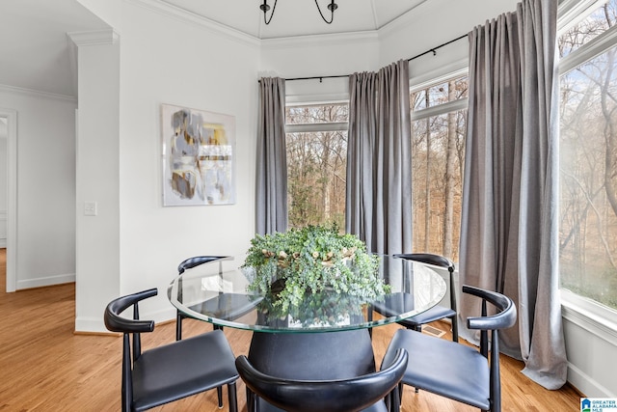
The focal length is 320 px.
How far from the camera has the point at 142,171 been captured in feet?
9.68

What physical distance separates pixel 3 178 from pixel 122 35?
7264 millimetres

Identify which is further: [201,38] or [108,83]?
[201,38]

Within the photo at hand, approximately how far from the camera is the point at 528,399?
1886 mm

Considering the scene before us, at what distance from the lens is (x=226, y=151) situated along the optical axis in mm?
3471

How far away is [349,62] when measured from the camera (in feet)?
12.1

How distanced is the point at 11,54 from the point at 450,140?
4432mm

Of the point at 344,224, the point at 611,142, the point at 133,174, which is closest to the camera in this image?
the point at 611,142

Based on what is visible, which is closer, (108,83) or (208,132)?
(108,83)

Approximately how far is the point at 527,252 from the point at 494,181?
572 millimetres

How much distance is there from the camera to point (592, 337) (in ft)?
6.15

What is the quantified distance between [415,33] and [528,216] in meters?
2.17

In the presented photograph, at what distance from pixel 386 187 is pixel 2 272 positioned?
19.5 ft

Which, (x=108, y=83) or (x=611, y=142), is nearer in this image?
(x=611, y=142)

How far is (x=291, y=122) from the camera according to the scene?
3.95 m

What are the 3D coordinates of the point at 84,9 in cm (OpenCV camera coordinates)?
(-168, -148, 244)

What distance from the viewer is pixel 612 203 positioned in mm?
1839

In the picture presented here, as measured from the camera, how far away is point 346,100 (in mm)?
3713

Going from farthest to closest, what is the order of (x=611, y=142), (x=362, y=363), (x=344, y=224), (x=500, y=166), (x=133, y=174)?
(x=344, y=224) → (x=133, y=174) → (x=500, y=166) → (x=611, y=142) → (x=362, y=363)

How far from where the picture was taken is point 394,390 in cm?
125

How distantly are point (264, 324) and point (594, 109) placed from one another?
228 centimetres

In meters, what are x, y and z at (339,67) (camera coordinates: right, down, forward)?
(0.36, -1.59, 3.72)

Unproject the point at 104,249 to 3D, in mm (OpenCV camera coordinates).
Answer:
(-1770, 377, 2814)
